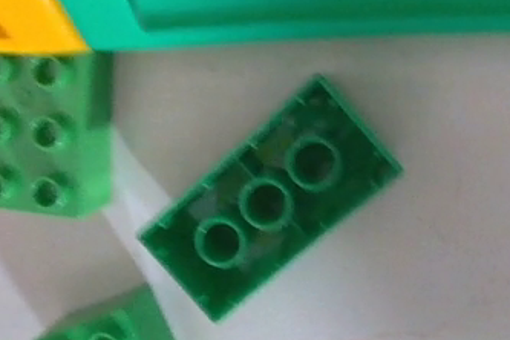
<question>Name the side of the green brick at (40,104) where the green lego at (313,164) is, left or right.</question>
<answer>right</answer>
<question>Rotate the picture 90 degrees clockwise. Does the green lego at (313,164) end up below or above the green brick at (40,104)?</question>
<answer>below</answer>
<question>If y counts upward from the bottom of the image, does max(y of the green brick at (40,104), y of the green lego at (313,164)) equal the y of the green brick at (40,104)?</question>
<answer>yes</answer>
